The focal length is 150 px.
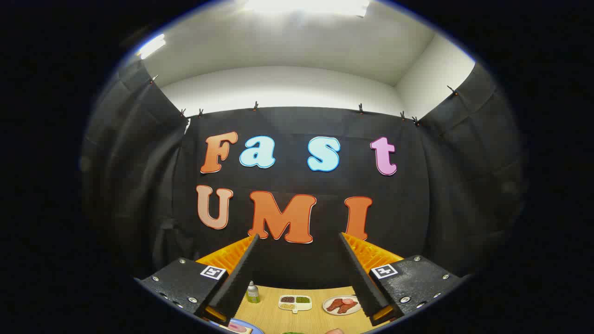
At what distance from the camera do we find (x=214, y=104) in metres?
1.834

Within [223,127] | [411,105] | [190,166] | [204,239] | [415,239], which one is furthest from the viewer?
[411,105]

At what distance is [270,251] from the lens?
2.362 feet

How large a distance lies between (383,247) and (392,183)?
429 mm

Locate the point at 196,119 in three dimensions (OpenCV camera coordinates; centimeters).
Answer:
(-102.9, -60.3, 114.3)

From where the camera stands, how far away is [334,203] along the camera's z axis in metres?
0.760

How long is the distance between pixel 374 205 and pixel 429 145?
0.711 m

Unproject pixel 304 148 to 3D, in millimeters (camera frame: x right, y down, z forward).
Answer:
(20, -165, 869)

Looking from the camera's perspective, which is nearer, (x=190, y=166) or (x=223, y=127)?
(x=190, y=166)

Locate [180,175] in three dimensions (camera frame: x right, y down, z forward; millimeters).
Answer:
(-913, 22, 892)

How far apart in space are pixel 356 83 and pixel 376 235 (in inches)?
104.67

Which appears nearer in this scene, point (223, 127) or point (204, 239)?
point (204, 239)

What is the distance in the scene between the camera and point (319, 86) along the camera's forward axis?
2.008 meters

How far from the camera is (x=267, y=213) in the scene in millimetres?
767

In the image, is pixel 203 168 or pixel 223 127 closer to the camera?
pixel 203 168

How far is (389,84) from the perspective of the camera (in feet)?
7.199

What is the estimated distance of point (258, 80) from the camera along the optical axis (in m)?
1.982

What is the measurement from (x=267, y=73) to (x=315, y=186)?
246.9 cm

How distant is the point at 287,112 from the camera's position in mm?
1020

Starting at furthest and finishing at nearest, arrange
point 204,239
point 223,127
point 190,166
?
point 223,127 → point 190,166 → point 204,239

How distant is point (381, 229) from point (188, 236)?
1.310m

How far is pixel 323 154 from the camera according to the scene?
0.845 meters

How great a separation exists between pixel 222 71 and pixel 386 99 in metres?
3.194
